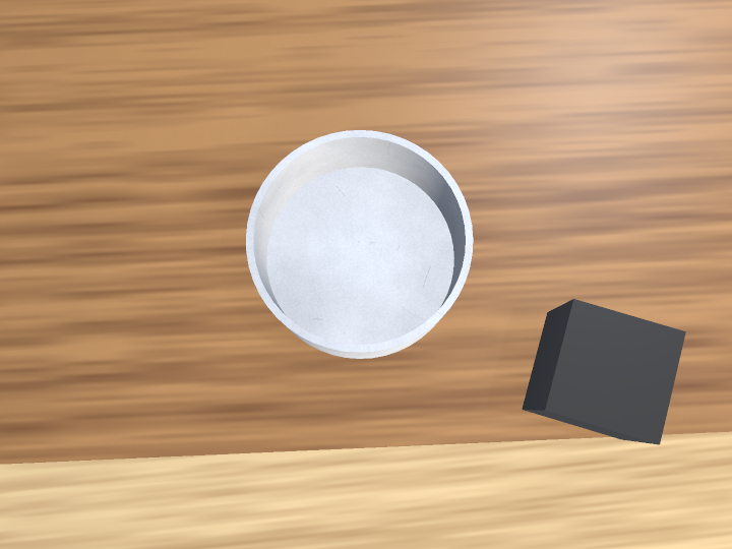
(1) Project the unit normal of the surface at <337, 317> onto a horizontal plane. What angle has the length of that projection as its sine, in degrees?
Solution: 0
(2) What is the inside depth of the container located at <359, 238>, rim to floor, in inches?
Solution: 1.5
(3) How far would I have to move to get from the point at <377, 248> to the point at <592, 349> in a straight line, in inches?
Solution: 3.9
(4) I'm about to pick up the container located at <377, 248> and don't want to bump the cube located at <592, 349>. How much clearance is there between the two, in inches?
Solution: 1.6
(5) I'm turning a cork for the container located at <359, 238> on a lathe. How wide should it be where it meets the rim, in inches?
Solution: 3.2
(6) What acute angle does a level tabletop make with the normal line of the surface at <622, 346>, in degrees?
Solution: 90
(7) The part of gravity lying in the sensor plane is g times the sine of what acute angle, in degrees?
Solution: 10
